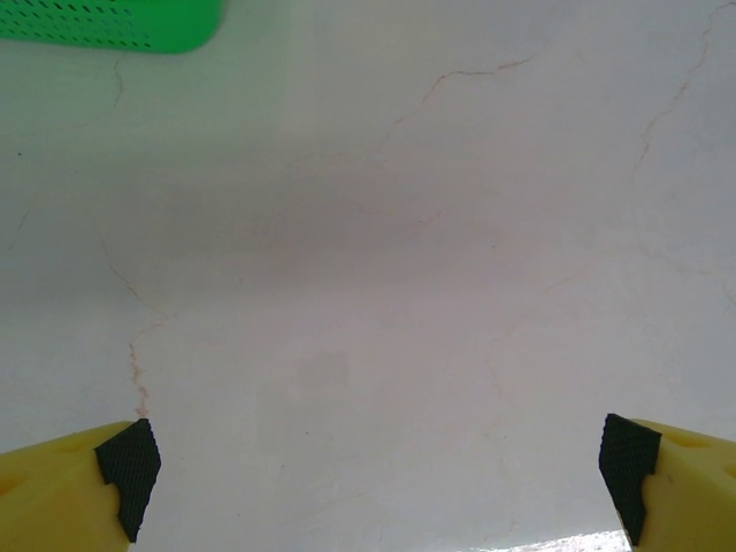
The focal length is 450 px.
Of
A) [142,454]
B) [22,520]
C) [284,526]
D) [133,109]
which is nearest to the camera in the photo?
[22,520]

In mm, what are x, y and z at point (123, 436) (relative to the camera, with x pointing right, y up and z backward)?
(-46, -30, -84)

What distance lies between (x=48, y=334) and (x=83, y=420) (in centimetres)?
5.5

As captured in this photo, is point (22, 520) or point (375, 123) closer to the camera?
point (22, 520)

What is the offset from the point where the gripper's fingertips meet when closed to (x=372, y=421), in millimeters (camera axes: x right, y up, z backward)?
(0, -52, -174)

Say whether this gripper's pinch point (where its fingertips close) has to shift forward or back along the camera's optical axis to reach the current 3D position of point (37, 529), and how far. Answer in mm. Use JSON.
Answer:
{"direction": "back", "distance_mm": 30}

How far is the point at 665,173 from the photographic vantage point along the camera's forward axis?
1.058 ft

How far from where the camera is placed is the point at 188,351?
267 millimetres

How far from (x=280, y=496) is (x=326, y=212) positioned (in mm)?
171

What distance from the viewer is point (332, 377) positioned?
10.66 inches

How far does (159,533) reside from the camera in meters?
0.246

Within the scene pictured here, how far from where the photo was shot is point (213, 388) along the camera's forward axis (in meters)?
0.264

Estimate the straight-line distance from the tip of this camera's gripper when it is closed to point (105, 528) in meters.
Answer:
0.051

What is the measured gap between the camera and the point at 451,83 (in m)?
0.321

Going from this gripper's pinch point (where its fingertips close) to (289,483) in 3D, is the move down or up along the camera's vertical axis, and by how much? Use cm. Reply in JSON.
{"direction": "down", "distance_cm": 8.4}

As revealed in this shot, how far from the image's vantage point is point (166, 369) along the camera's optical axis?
26.3cm

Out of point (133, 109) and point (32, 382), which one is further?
point (133, 109)

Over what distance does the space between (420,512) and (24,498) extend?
9.30 inches

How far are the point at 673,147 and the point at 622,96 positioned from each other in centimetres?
5.3

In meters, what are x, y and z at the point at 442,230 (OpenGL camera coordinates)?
(0.048, 0.029, -0.296)

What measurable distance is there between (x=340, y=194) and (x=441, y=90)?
0.107 metres

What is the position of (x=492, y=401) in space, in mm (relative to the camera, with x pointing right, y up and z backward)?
(76, -77, -276)

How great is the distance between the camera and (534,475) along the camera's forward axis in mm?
269

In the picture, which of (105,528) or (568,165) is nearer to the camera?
(105,528)

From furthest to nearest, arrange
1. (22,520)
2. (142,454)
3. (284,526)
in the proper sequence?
(284,526) > (142,454) > (22,520)

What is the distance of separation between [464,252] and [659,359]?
14.5 centimetres

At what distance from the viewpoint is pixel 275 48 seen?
31.4cm
